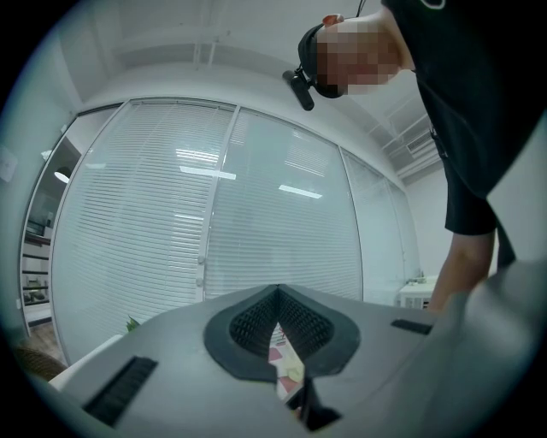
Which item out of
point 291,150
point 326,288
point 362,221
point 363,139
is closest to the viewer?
point 326,288

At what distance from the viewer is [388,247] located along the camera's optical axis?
121.2 centimetres

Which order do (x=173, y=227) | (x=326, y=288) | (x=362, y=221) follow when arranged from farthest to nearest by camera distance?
(x=362, y=221) → (x=326, y=288) → (x=173, y=227)

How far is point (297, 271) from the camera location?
2.340 feet

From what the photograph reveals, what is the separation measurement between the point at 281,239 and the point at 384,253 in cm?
126.5

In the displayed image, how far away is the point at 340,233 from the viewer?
91.5cm

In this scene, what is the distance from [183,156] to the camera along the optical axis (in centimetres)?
63.3

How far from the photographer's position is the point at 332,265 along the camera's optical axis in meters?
0.82

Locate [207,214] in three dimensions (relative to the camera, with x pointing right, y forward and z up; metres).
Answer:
(-0.340, 0.605, 0.029)

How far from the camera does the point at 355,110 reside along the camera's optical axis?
1.66 meters

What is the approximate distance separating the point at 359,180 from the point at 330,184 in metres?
0.56

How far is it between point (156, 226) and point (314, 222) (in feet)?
2.98

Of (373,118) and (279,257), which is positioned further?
(373,118)

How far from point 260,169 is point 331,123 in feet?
4.48

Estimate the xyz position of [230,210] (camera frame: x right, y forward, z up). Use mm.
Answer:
(-236, 661, 49)

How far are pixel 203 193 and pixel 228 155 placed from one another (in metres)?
0.30

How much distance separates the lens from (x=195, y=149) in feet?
2.20

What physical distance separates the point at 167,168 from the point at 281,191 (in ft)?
2.31

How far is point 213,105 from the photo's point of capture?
79.4 cm

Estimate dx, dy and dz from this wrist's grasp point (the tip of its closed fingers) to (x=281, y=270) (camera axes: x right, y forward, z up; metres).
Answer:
(0.029, 0.570, -0.226)

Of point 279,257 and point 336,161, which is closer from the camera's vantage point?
point 279,257

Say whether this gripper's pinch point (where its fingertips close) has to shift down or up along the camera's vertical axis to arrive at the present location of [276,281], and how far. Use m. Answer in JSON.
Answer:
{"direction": "down", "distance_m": 0.275}

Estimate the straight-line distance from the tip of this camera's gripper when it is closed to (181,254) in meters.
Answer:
0.62

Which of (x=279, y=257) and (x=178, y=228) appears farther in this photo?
(x=279, y=257)

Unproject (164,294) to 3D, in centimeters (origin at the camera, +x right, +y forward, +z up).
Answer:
(-51.5, 44.2, -34.9)

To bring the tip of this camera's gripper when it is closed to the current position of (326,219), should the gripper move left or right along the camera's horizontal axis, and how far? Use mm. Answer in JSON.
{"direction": "right", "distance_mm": 368}

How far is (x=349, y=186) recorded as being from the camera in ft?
3.66
